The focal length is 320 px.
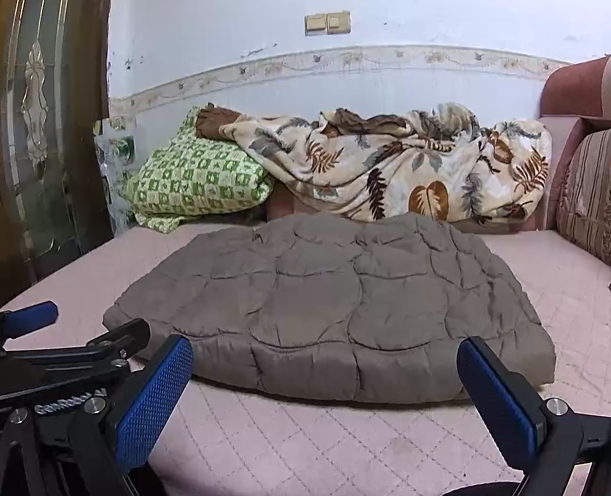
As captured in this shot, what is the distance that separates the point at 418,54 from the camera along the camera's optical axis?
3.082 feet

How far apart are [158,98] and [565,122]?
1582 millimetres

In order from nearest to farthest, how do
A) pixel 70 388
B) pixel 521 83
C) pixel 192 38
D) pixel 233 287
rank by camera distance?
pixel 70 388 < pixel 233 287 < pixel 521 83 < pixel 192 38

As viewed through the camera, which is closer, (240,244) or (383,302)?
(383,302)

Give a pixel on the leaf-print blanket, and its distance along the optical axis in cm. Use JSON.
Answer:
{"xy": [398, 166], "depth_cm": 82.5}

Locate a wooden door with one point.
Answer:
(4, 94)

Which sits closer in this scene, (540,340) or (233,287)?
(540,340)

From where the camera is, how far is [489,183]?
745 mm

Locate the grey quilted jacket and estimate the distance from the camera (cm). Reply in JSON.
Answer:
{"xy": [331, 307], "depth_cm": 31.1}

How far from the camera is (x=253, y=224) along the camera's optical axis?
964 mm

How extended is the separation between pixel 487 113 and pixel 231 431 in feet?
3.93

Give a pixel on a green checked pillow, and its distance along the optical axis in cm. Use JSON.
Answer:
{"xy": [196, 182], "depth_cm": 87.5}

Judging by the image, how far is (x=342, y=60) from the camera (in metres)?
1.01

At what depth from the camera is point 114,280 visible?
628 millimetres

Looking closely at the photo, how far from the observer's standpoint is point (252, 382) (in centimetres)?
30.0

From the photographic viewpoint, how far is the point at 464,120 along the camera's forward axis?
2.831 ft

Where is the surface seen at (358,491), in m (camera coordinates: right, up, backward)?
(0.040, -0.204, -0.206)

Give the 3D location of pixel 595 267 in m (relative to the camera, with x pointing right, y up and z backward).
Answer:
(0.629, -0.046, -0.480)

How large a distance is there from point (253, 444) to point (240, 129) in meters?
0.85

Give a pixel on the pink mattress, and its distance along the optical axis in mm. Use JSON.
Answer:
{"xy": [331, 447], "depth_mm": 249}

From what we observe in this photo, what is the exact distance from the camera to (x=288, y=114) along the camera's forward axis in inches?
44.05

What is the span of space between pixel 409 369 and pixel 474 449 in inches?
4.14
